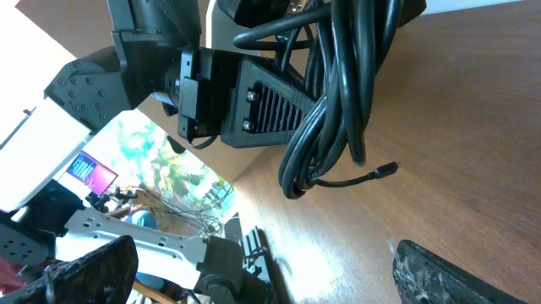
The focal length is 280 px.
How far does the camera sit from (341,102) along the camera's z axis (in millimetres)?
113

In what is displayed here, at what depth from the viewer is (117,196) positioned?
223.7 cm

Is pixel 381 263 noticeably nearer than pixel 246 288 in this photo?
Yes

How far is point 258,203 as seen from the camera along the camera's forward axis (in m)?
0.769

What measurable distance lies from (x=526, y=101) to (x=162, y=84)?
1.669ft

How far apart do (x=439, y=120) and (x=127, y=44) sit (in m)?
0.513

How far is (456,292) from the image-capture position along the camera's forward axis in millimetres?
65

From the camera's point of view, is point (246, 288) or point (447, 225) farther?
point (246, 288)

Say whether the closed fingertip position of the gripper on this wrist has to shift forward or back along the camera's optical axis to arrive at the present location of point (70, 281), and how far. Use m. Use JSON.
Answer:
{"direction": "back", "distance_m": 0.031}

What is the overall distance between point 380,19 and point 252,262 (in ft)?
1.772

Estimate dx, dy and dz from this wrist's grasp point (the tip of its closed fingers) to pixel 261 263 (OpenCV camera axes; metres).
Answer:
(-0.013, 0.187, 0.449)

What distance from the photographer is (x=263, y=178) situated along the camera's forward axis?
0.841 m

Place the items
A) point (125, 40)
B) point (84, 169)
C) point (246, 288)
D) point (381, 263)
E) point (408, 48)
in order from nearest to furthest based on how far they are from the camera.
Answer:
1. point (125, 40)
2. point (381, 263)
3. point (246, 288)
4. point (408, 48)
5. point (84, 169)

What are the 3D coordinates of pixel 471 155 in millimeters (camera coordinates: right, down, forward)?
(308, 6, 413)

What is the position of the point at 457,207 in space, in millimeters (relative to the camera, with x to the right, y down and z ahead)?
(263, 77, 377)

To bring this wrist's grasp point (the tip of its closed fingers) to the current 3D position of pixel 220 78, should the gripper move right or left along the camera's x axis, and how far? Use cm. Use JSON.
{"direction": "left", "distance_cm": 3.2}

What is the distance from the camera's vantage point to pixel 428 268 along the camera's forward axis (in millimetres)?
75

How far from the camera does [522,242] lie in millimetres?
302

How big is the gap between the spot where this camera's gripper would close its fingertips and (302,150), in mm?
56

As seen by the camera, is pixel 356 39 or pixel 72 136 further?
pixel 72 136

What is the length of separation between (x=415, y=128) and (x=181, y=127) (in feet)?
1.589

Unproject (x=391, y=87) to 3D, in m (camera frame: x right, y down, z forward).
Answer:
(0.308, -0.161, 0.682)

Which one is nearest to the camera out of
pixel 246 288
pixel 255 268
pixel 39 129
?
pixel 39 129

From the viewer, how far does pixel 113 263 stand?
0.262 ft

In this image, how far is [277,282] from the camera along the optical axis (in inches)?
20.57

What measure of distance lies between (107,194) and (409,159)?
2.364 meters

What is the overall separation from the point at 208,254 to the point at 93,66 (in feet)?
0.989
